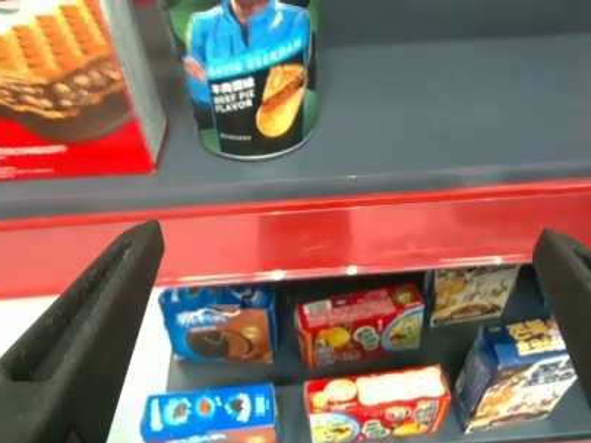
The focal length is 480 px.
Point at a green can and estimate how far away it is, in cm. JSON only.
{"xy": [252, 73], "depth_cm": 21.7}
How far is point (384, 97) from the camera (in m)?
0.278
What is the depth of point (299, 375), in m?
0.607
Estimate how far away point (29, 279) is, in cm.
24.2
